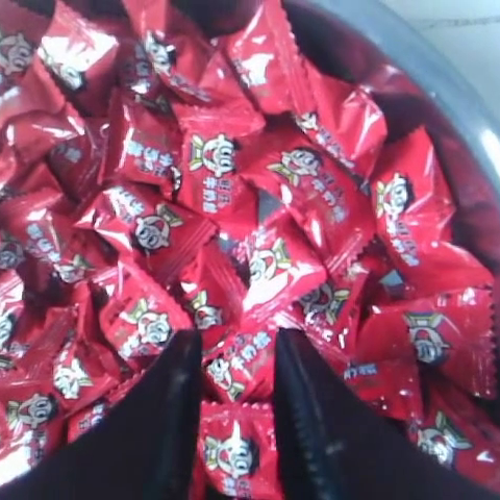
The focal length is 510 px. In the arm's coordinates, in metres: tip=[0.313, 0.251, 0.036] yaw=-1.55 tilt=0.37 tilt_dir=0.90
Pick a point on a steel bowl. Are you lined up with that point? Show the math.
Steel bowl: pixel (357, 41)
Going straight down, the gripper lands at: (263, 331)
Error right in the picture ≈ 0.023 m
Error up in the picture ≈ 0.078 m
Picture right, in the arm's axes = (cos(yaw), sin(yaw)) = (cos(-1.55), sin(-1.55)) = (0.021, -1.000)
Picture up, in the arm's axes = (-sin(yaw), cos(yaw)) = (1.000, 0.021)
Move = error right × picture right + error up × picture up = 0.023 × (0.021, -1.000) + 0.078 × (1.000, 0.021) = (0.078, -0.021) m
Goal = tip + move = (0.313, 0.251) + (0.078, -0.021) = (0.391, 0.230) m
Distance to move = √(0.078² + (-0.021)²) = 0.081 m
Lined up (within 0.02 m)? 0.081 ≥ 0.02, so no
